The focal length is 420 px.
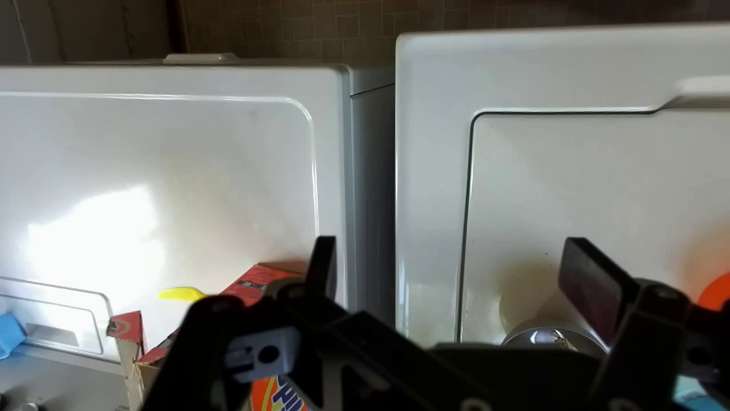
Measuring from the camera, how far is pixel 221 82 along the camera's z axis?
0.521 m

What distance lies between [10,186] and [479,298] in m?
0.746

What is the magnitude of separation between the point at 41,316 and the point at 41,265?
11.3 centimetres

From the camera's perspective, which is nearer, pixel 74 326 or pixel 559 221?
pixel 559 221

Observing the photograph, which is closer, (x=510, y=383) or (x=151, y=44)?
(x=510, y=383)

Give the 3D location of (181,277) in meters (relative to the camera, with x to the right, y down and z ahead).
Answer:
(-0.287, 0.108, 0.645)

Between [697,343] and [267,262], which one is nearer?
[697,343]

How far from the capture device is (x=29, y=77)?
59.1 cm

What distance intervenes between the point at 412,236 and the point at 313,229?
0.131 meters

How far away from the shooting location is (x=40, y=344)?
0.782 meters

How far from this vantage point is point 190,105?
1.785 feet

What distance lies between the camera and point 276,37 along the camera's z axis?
147.7 centimetres

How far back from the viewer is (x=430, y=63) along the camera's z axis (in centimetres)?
45.0

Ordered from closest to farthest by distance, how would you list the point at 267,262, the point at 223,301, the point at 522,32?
the point at 223,301 → the point at 522,32 → the point at 267,262

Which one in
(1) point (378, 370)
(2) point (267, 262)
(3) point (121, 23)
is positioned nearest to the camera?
(1) point (378, 370)

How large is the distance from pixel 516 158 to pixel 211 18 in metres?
1.417

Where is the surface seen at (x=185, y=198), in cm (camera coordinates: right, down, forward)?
(-25.9, -1.2, 59.5)

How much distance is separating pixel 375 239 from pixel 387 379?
54.6 centimetres

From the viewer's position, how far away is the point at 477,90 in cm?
44.9

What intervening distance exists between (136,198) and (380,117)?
0.378m

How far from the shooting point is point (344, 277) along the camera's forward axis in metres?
0.568

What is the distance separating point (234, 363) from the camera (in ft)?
0.329

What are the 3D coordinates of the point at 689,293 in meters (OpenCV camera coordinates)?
(0.358, 0.096, 0.466)
